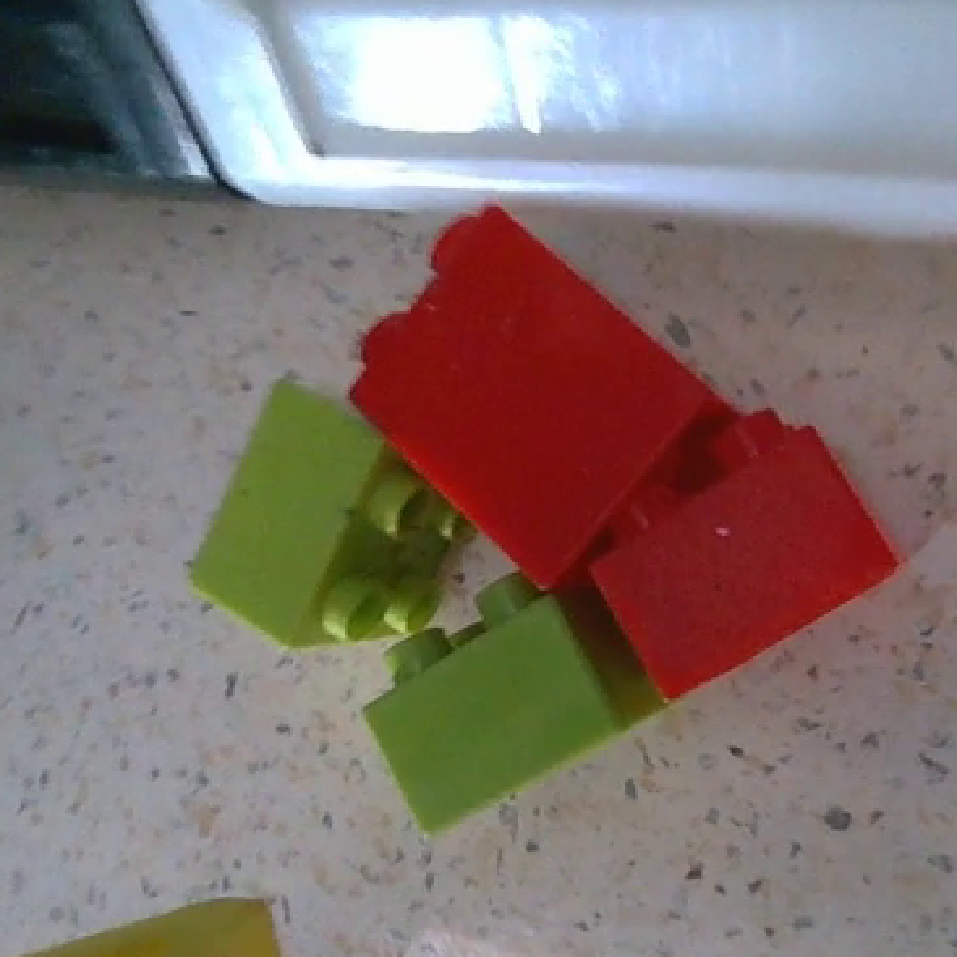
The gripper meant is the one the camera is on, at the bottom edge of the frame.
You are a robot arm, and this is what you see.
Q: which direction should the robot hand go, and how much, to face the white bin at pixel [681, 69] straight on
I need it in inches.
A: 0.1 in to the right, 2.8 in up.
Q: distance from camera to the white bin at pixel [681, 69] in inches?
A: 4.3 in.
